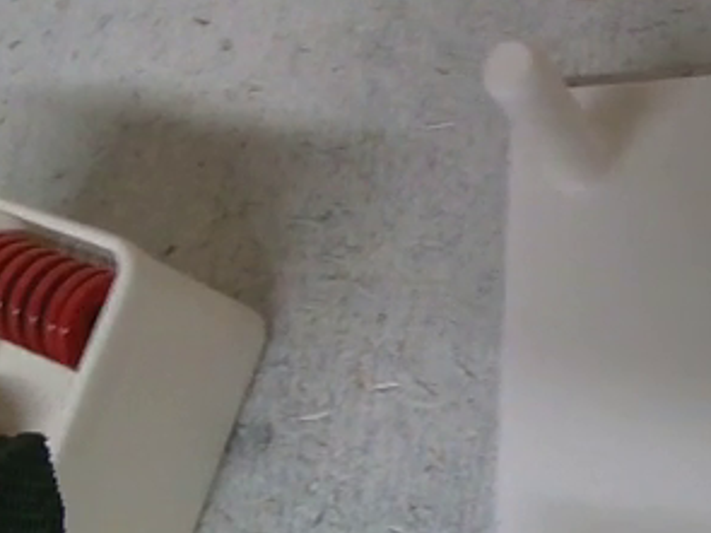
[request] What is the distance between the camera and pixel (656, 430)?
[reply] Somewhere near 8.3 in.
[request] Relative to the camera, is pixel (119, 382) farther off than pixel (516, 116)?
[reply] yes
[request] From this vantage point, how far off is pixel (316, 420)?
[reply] Roughly 10.4 in.
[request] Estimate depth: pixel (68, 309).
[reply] Around 10.6 in.
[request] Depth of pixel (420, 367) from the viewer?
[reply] Around 10.0 in.
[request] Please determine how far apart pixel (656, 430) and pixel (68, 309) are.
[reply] The distance is about 6.2 in.
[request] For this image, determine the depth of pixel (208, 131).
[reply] About 11.9 in.
